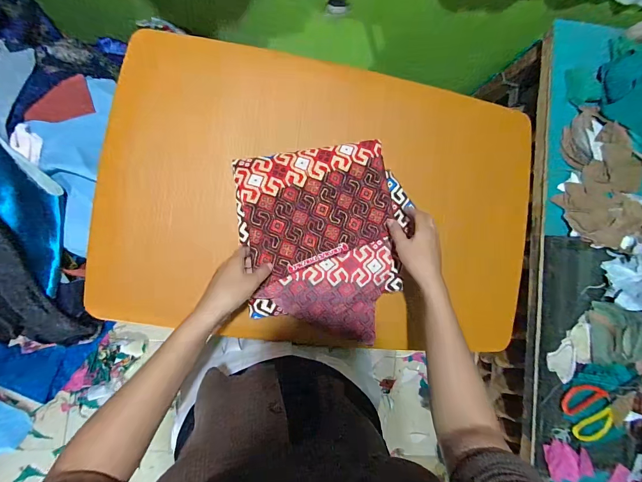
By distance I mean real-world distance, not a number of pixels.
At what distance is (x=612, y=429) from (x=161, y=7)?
5.261ft

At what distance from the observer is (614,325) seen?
677mm

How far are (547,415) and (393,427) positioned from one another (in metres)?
0.669

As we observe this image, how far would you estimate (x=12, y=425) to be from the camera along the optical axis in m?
1.075

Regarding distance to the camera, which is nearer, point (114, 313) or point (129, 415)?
point (129, 415)

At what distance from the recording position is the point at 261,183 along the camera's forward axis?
1.593 ft

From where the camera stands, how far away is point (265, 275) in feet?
1.467

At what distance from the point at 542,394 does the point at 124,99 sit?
39.52 inches

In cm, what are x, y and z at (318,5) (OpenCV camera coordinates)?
(-0.7, -63.0, 83.3)

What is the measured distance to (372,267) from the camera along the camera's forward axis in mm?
504

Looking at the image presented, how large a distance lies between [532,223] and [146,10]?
1.248 metres

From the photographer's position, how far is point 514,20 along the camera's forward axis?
887mm

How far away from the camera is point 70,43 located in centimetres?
68.3

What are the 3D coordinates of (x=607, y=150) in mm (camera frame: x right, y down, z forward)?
(651, -205, 709)

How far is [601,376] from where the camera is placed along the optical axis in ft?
2.236

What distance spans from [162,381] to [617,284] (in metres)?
0.900

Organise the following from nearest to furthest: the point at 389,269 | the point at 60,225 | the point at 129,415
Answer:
1. the point at 129,415
2. the point at 389,269
3. the point at 60,225

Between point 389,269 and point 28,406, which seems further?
point 28,406

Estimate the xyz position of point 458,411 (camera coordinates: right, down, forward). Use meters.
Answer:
(0.168, 0.209, 0.381)

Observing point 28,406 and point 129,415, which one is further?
point 28,406

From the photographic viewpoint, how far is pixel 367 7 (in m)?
0.853

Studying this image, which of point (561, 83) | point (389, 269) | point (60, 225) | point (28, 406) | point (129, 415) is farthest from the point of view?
point (28, 406)

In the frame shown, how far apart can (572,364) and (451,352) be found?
49.6 centimetres
